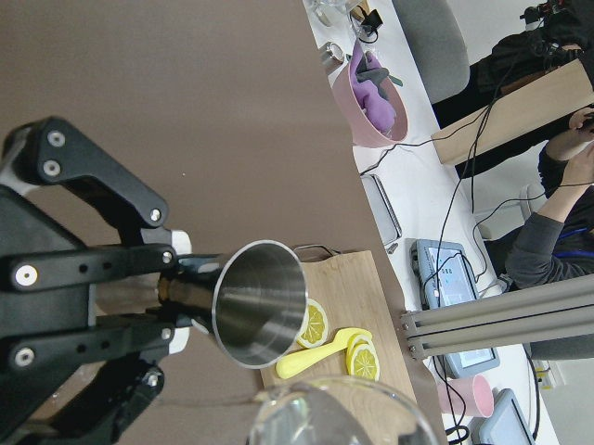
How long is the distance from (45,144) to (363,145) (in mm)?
795

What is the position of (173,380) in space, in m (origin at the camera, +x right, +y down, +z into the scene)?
(-0.112, 0.143, 0.383)

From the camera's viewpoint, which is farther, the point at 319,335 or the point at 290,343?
the point at 319,335

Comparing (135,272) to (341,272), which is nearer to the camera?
(135,272)

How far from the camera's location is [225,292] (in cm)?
21.2

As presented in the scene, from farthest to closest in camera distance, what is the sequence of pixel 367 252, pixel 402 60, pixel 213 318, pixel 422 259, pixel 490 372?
pixel 402 60 → pixel 490 372 → pixel 422 259 → pixel 367 252 → pixel 213 318

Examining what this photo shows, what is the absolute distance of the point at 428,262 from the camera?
92.7 cm

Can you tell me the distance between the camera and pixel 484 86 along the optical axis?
147.8 cm

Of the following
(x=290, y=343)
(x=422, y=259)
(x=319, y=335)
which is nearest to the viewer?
(x=290, y=343)

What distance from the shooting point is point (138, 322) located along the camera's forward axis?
0.552 ft

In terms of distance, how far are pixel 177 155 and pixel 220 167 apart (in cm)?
5.5

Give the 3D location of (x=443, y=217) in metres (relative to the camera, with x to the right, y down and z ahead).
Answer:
(0.380, -0.010, 1.125)

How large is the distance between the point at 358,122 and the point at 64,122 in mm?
723

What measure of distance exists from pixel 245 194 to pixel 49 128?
1.270 feet

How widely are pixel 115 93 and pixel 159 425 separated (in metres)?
0.324

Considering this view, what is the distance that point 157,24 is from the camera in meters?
0.515

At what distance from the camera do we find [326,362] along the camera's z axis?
0.494 metres

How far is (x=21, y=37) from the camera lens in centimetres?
39.3

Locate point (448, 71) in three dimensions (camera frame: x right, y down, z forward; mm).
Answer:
(466, -463, 1328)

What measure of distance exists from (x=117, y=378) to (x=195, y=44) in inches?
19.00

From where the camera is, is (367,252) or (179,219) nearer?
(179,219)

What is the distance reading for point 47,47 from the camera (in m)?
0.407

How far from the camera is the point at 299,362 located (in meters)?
0.456
